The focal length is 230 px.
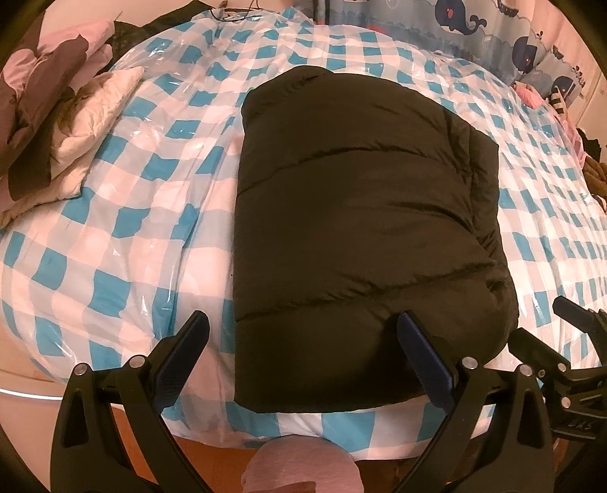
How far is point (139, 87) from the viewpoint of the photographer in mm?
313

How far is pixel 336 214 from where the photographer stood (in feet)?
0.482

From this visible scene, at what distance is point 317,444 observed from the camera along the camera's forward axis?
175 mm

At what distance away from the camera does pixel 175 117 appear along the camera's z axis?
1.209ft

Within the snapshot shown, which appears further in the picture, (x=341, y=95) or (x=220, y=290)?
(x=220, y=290)

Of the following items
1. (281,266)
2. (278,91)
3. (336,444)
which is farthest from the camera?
(278,91)

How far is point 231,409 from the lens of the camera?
0.188m

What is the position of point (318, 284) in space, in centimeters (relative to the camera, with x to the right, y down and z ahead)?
(1.0, 2.2, 13.5)

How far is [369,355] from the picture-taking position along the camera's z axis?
115 millimetres

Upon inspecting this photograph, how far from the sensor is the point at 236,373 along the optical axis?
0.496 ft

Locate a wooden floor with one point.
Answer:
[213, 455]

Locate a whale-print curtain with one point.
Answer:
[493,34]

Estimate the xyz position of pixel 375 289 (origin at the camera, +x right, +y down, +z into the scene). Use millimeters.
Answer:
(41, 23, 124)

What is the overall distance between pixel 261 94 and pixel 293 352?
0.287m

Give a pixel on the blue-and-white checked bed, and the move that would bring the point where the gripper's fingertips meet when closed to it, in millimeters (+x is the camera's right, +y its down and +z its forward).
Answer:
(125,235), offset (-233, -50, 117)

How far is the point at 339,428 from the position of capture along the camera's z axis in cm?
18.6

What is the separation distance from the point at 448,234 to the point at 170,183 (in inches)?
13.74

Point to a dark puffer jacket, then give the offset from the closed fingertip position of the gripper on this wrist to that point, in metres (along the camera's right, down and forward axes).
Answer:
(360, 235), offset (0.036, -0.042, 0.006)

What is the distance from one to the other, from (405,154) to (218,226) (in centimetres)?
22.4

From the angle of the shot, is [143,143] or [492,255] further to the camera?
[143,143]

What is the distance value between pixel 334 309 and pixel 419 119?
0.196m
